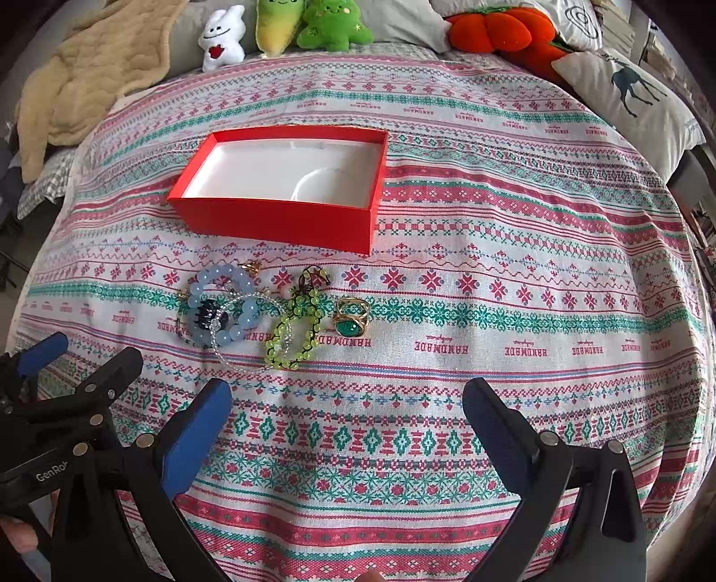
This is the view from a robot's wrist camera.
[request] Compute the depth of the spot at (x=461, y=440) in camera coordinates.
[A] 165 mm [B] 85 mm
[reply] A
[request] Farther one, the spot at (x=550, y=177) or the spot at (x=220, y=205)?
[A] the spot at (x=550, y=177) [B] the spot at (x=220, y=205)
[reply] A
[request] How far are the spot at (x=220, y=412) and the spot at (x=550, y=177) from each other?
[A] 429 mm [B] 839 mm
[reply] A
